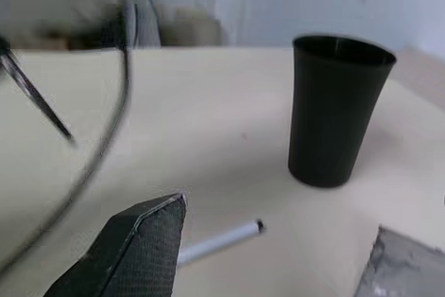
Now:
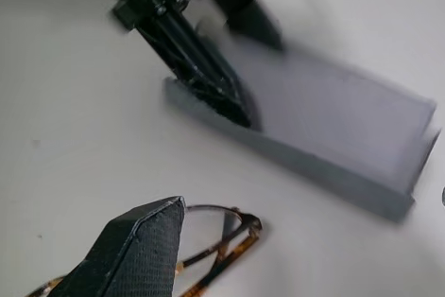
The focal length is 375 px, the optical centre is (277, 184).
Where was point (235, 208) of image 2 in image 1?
out of view
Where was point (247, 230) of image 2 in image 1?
out of view
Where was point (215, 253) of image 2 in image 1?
out of view
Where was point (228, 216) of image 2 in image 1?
out of view
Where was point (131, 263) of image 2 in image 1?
on the gripper
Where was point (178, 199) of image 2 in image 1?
on the gripper
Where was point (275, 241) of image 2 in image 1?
out of view
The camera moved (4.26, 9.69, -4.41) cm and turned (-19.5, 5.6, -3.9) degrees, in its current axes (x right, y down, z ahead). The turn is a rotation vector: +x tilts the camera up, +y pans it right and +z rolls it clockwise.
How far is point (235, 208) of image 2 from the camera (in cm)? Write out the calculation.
In image 1: out of view, so can't triangulate
Depth ≈ 20.6 cm
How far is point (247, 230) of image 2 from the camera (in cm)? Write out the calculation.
In image 1: out of view, so can't triangulate
Depth ≈ 19.9 cm
